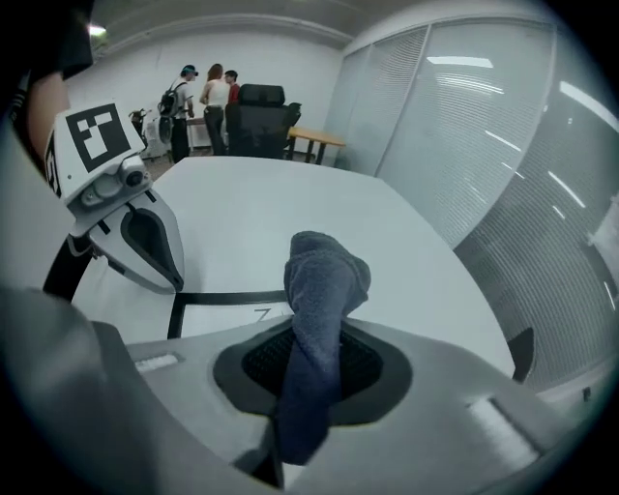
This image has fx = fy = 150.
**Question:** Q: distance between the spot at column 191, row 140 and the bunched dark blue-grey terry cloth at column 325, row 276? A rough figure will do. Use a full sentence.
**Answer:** Going straight from the spot at column 191, row 140 to the bunched dark blue-grey terry cloth at column 325, row 276 covers 4501 millimeters.

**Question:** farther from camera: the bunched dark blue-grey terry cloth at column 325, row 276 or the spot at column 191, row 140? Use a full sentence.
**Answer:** Comparing the bunched dark blue-grey terry cloth at column 325, row 276 with the spot at column 191, row 140, the object at greater depth is the spot at column 191, row 140.

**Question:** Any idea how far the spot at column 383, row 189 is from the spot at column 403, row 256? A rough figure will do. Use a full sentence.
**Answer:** A straight line from the spot at column 383, row 189 to the spot at column 403, row 256 would be 421 millimeters long.

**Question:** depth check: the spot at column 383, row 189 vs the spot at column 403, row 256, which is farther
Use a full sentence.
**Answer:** Comparing how far the spot at column 383, row 189 and the spot at column 403, row 256 are from the camera, the farther is the spot at column 383, row 189.

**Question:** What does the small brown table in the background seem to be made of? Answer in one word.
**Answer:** wood

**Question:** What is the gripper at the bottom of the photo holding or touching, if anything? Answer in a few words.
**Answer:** a dark blue-grey cloth

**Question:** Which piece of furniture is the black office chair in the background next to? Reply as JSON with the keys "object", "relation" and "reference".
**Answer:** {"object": "black office chair", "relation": "next to", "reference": "wooden table"}

